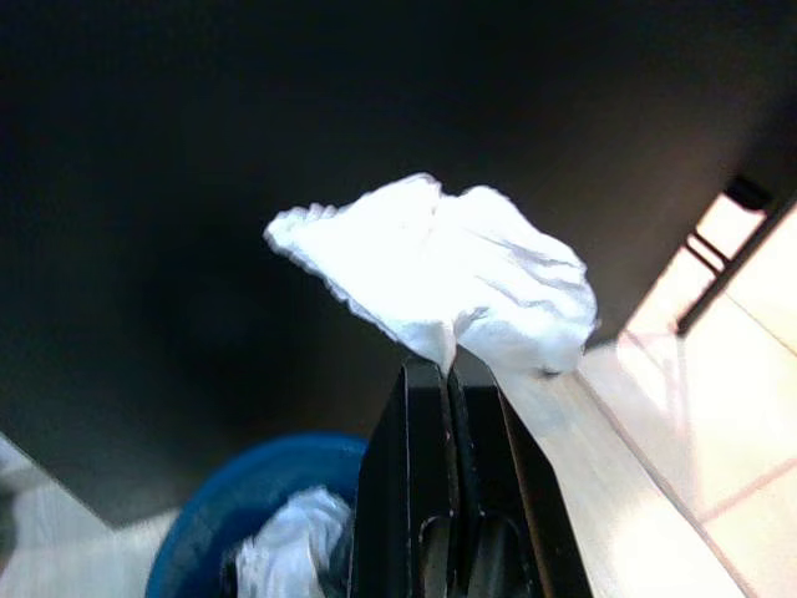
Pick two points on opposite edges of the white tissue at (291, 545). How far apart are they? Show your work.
Actual size ≈ 8.9 cm
Edge pixels: (257, 535), (328, 557)
Apparent size = √((328 - 257)² + (557 - 535)²) = 74 px
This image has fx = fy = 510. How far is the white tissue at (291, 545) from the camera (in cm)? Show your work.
Depth = focal length × actual size / apparent size = 510 × 8.9 / 74 = 61.3 cm
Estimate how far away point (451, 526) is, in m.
0.066
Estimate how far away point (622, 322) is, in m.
0.989
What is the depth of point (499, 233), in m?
0.132
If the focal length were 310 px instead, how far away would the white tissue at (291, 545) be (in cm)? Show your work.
Depth = focal length × actual size / apparent size = 310 × 8.9 / 74 = 37.3 cm
